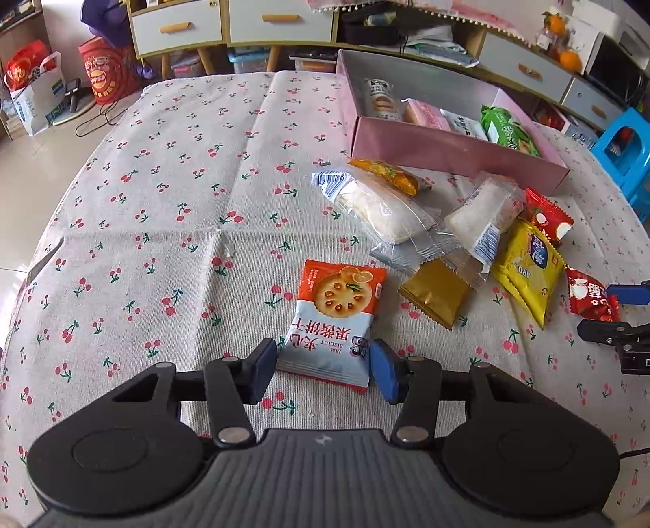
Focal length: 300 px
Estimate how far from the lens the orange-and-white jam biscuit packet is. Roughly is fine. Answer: The depth of the orange-and-white jam biscuit packet is 15 cm.
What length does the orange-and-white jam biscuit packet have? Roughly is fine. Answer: The estimated length of the orange-and-white jam biscuit packet is 6 cm.
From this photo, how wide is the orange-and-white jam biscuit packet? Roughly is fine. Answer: The orange-and-white jam biscuit packet has a width of 4 cm.
